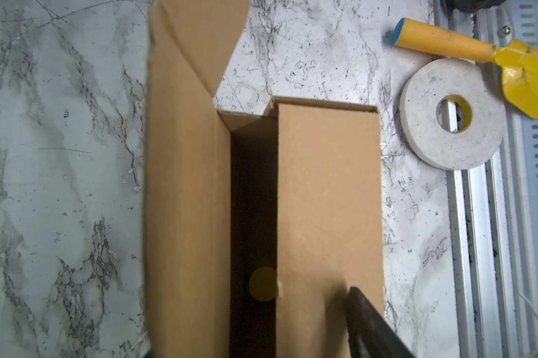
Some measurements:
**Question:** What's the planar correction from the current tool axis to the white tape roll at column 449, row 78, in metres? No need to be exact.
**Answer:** It's 0.20 m right and 0.06 m up in the gripper's frame.

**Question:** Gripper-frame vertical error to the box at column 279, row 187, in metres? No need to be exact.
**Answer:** The TCP, moving up or down in the gripper's frame to center on the box at column 279, row 187, needs to go 0.04 m up.

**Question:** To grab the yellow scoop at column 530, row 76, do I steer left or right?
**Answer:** Right, no doubt.

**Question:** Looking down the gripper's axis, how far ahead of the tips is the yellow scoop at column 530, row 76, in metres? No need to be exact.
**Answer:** Something like 0.19 m.

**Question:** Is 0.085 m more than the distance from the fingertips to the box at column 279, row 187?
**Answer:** Yes

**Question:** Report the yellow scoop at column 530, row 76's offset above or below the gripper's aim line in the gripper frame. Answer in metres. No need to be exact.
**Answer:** The gripper's vertical error to the yellow scoop at column 530, row 76, expressed in its own frame, is 0.07 m up.

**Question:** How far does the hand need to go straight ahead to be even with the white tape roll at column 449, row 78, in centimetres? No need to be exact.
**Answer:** Looks like 21 cm.

